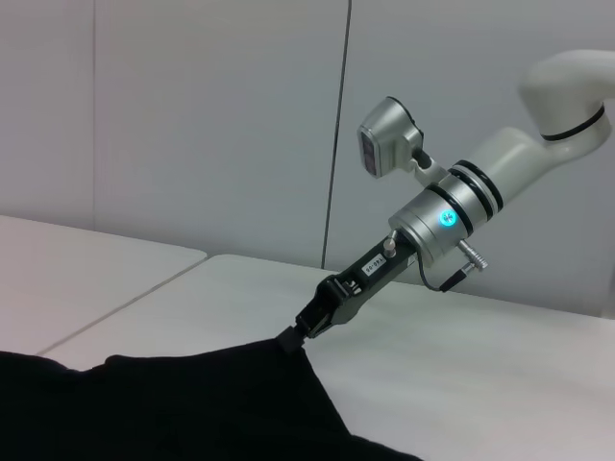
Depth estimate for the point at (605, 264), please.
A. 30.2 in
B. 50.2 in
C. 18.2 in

A

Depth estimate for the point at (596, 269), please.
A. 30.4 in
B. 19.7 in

A

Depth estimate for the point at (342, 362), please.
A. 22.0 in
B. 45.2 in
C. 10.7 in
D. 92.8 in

A

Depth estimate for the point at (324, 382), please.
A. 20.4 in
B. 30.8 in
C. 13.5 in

A

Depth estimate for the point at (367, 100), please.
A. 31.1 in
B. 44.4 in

A

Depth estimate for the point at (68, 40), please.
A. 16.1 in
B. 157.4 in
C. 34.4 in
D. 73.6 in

C

